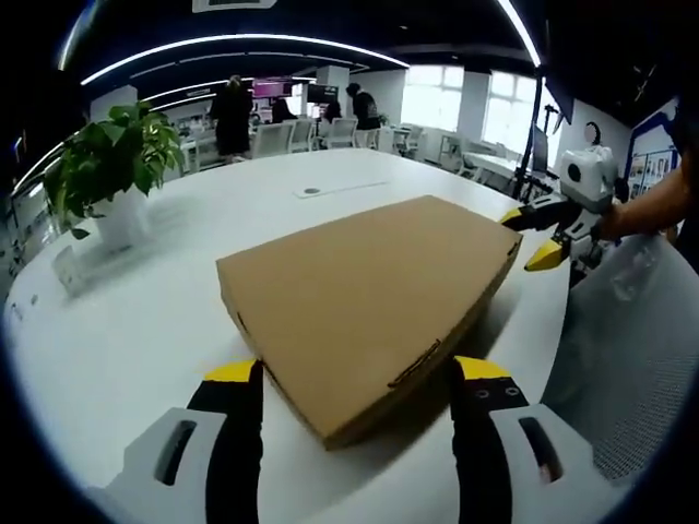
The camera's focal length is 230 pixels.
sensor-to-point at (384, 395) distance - 9.2 cm
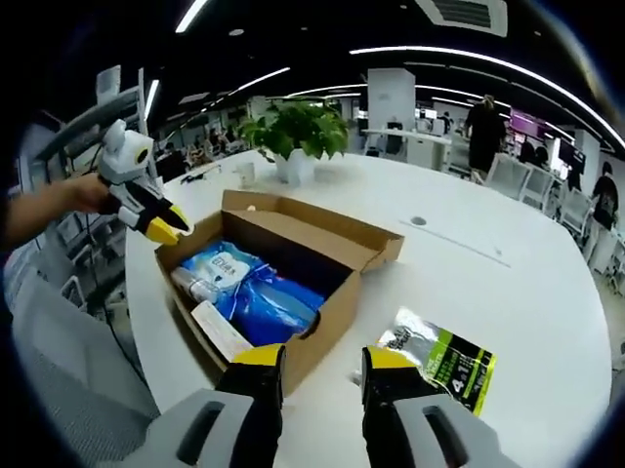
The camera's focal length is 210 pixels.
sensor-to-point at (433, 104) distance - 431.4 cm
